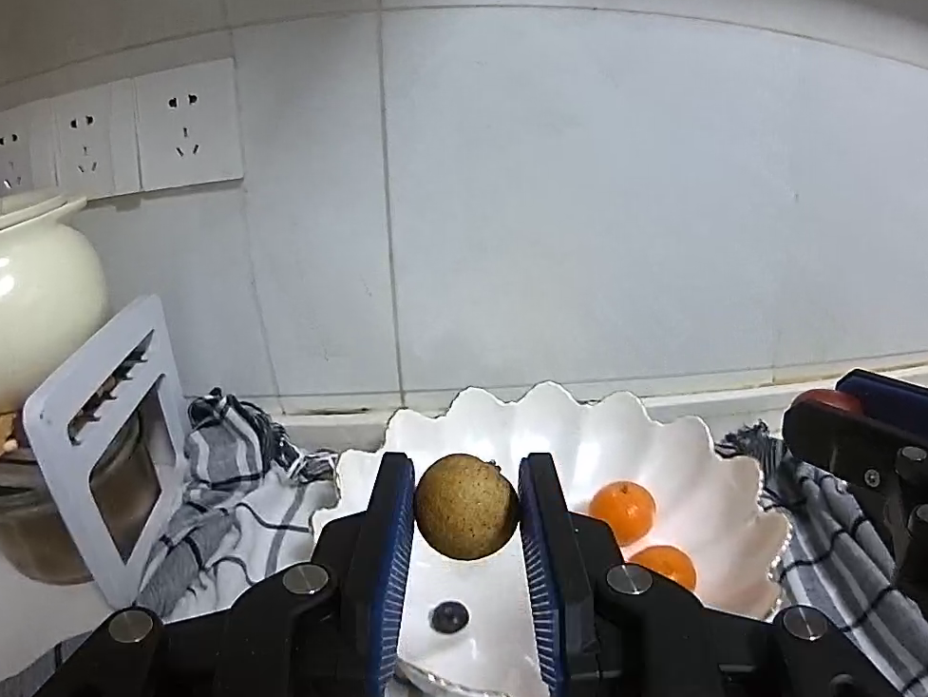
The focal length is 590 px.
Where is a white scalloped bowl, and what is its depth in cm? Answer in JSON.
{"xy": [711, 516], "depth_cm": 35.9}
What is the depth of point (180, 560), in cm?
33.2
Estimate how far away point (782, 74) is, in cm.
38.9
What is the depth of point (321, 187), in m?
0.409
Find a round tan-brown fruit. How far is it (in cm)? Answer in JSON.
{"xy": [464, 499], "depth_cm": 11.0}
